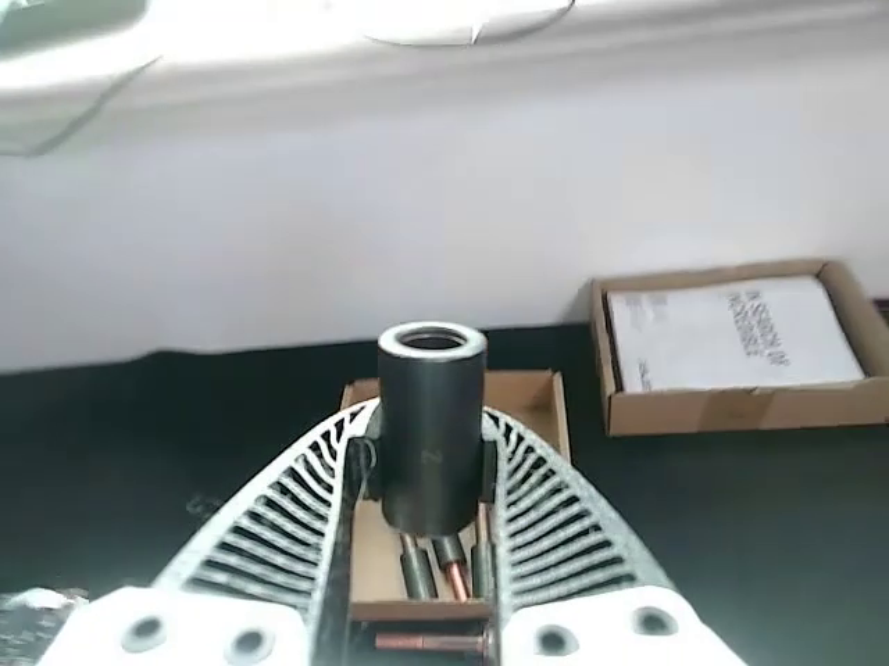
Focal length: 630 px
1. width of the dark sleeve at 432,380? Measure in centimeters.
It's about 1.9 cm across.
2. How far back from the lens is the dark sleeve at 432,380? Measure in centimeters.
I'd estimate 11.1 cm.
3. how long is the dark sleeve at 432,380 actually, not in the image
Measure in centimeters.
I'd say 4.1 cm.
